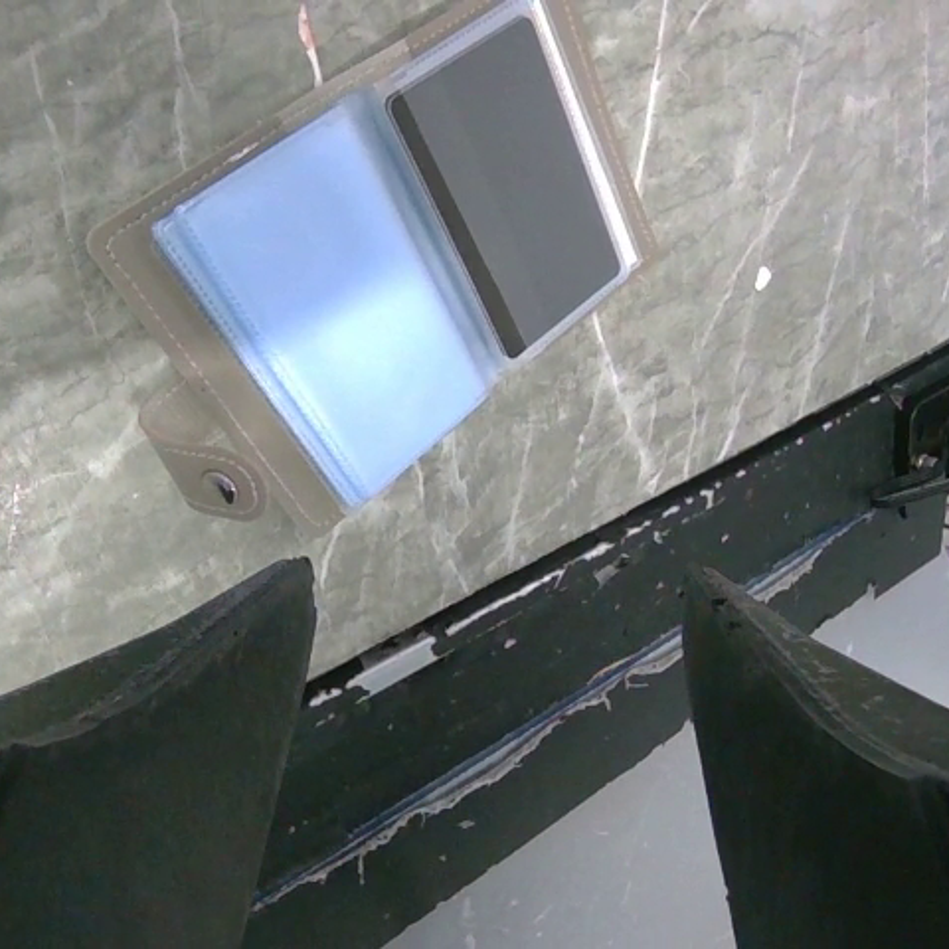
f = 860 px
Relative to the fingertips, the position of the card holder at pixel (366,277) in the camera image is higher.
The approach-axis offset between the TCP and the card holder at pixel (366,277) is 11.1 cm.
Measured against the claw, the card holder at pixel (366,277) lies left.
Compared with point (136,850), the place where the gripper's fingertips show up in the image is higher.
